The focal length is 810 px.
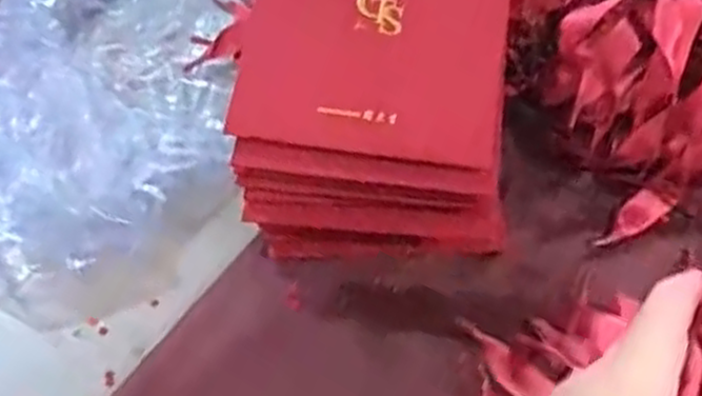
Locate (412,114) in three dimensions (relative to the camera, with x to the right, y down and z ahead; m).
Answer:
(0.032, -0.044, 0.425)

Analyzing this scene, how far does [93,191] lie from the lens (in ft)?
1.513

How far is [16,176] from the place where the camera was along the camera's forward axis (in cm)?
45.2

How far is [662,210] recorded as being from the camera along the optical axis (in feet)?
1.602

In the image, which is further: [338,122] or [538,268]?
[538,268]

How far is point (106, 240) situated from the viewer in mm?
462

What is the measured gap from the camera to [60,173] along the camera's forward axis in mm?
456

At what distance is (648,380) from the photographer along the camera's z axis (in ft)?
0.899

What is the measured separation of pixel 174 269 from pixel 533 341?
204 mm

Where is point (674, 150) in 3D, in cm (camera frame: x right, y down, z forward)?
(19.4, -2.9, 47.8)

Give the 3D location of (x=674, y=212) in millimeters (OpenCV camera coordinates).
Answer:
(201, 9, 496)

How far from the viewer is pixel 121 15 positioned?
0.568m

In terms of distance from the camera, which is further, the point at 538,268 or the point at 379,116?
the point at 538,268

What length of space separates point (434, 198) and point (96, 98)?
0.211 meters

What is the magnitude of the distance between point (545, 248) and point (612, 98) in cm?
10.1

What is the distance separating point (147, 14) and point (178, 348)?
267 mm

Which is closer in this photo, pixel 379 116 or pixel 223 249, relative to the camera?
pixel 379 116

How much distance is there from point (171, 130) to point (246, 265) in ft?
0.380

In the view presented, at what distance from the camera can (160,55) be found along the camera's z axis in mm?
559

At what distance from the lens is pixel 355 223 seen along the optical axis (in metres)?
0.456

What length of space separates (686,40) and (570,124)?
0.270 ft
